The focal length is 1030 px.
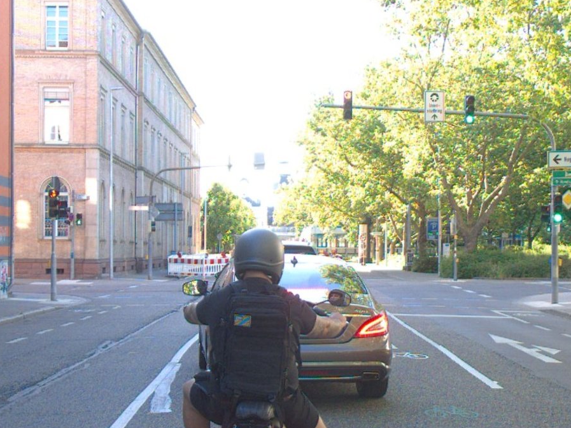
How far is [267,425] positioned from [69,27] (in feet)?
152

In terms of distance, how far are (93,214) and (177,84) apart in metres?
31.3

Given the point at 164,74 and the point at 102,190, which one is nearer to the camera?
the point at 102,190

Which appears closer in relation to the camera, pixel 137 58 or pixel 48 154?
pixel 48 154

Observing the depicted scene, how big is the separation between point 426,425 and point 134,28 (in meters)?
52.4

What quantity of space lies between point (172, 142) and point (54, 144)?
27.2 metres

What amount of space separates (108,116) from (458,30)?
101 ft

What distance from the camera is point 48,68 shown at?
4864cm

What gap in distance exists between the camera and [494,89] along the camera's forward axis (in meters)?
49.3

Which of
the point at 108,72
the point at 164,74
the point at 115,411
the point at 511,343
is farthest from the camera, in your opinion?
the point at 164,74

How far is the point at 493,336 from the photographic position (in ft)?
60.6

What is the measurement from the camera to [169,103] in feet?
246

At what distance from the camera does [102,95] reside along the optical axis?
50.4 m

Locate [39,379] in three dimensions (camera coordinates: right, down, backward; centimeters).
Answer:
(-300, 193, -1256)

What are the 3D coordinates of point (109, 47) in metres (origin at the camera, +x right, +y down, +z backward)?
(-8.76, -7.91, -51.62)

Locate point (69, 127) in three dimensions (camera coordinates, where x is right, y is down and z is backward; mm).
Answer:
(-10197, -3871, -48854)

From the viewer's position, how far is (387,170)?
69682mm

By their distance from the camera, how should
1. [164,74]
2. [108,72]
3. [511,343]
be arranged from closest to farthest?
[511,343], [108,72], [164,74]

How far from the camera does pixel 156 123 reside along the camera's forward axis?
67926mm

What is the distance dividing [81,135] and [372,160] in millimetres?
27065

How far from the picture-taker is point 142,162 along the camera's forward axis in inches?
2399

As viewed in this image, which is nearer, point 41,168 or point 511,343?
point 511,343

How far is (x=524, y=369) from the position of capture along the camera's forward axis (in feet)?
43.5
